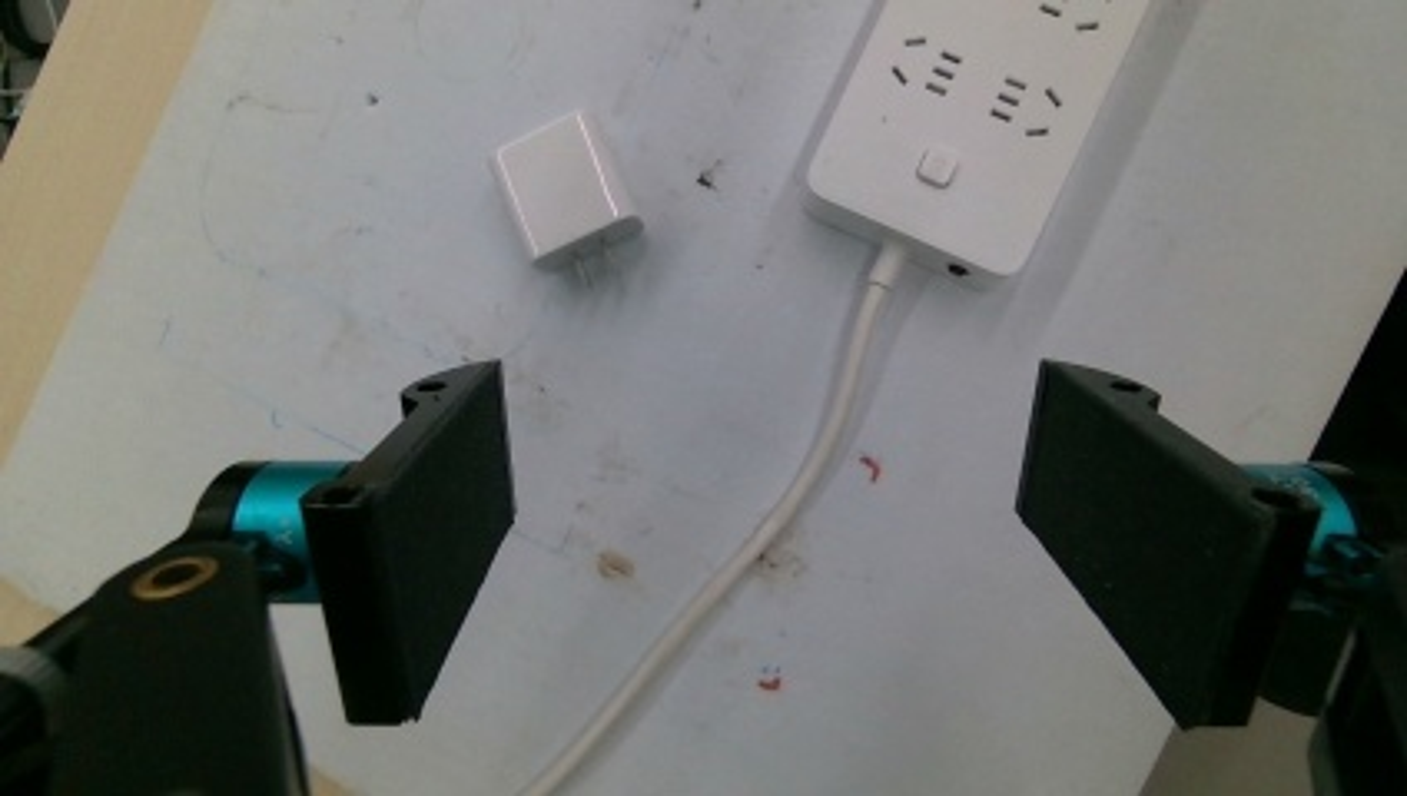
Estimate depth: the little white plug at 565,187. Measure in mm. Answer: 279
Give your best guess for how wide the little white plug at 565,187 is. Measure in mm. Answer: 43
